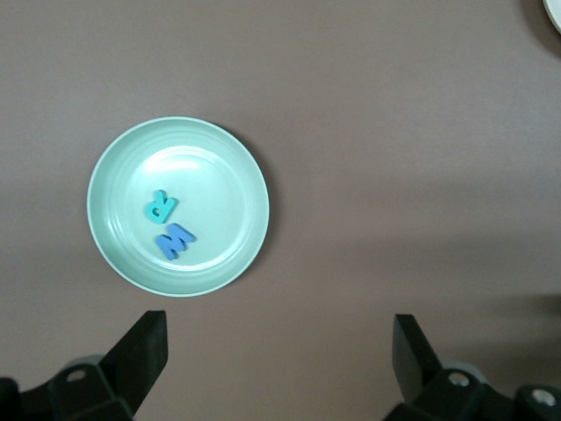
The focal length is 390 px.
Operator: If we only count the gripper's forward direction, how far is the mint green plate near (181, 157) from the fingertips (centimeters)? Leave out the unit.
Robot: 27.9
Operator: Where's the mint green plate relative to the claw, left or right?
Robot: left
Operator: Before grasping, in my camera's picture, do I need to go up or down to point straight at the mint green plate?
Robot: up
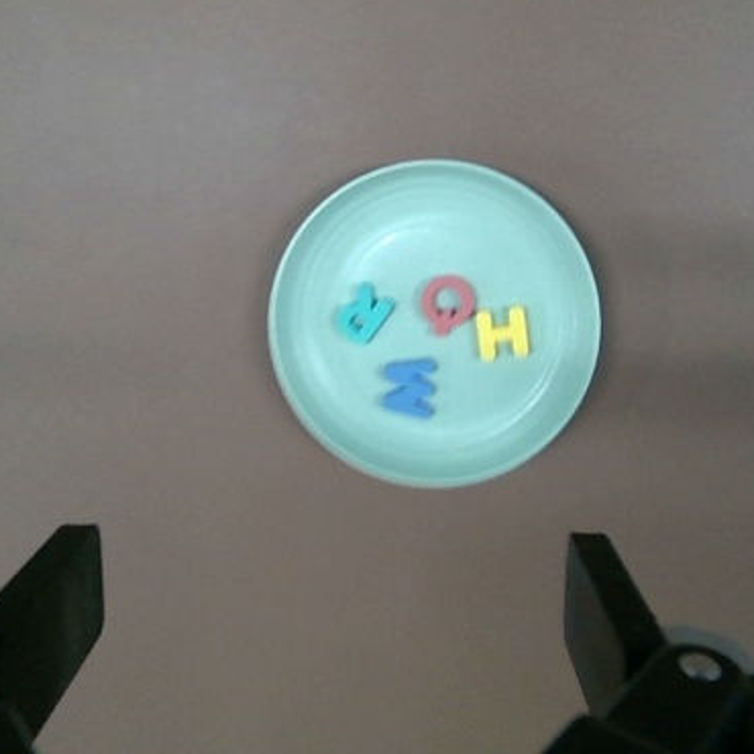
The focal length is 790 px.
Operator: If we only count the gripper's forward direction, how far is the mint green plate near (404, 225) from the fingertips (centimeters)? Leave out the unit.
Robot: 33.2
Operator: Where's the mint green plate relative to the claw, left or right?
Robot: right
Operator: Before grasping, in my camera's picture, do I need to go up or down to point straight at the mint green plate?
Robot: up
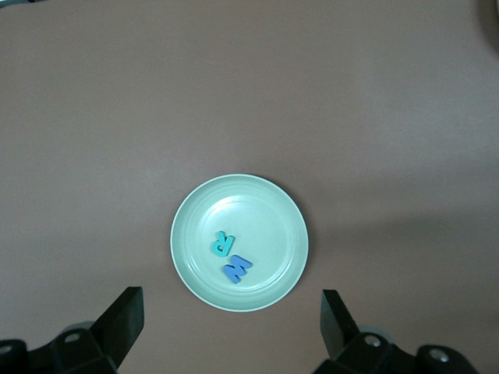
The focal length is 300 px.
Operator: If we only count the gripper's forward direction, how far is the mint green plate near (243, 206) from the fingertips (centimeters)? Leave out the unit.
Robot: 28.8
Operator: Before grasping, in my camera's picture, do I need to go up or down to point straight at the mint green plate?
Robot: up
